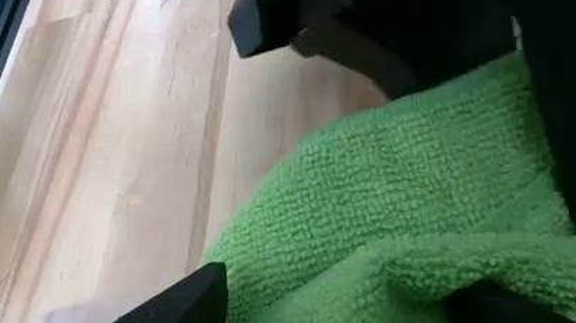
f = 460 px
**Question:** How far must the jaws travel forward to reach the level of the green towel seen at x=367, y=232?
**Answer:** The green towel seen at x=367, y=232 lies ahead of the gripper tips, along the gripper axis, by 6 mm.

